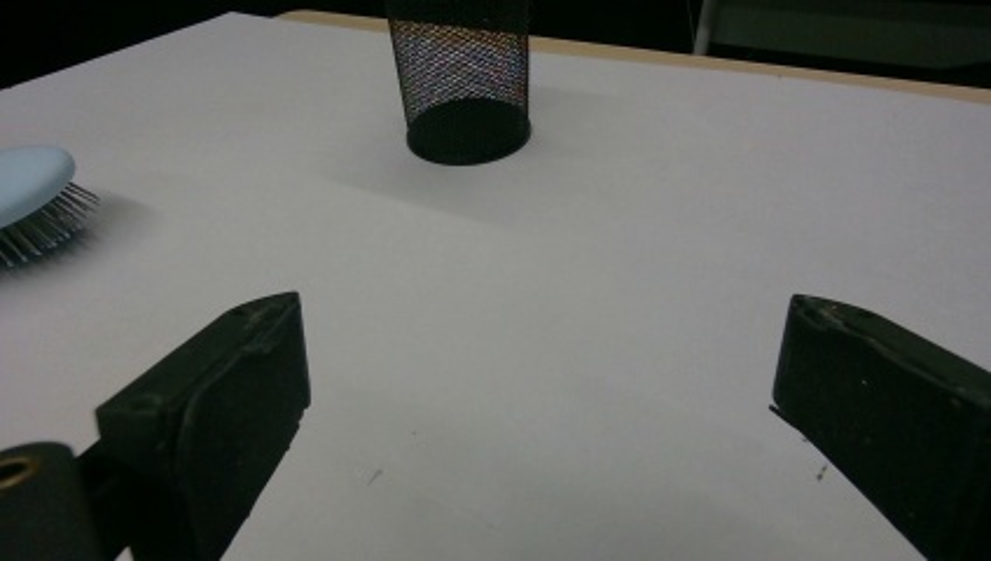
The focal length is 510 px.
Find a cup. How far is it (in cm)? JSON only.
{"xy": [459, 38], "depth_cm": 26.2}
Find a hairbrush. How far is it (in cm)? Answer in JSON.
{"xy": [45, 204], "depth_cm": 25.4}
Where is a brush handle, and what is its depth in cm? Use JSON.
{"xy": [36, 167], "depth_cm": 25.4}
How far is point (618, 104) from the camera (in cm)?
36.0
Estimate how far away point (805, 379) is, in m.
0.08
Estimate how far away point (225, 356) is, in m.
0.06
